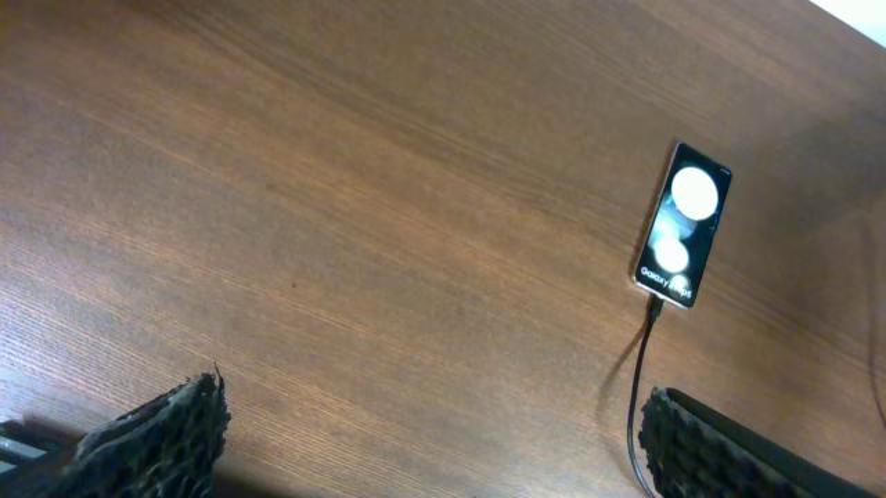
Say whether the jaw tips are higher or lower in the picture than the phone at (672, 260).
Lower
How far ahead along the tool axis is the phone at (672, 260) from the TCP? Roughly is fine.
326 mm
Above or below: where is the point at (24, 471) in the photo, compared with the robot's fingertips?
Below
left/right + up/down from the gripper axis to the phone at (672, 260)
Right 227 mm / down 134 mm
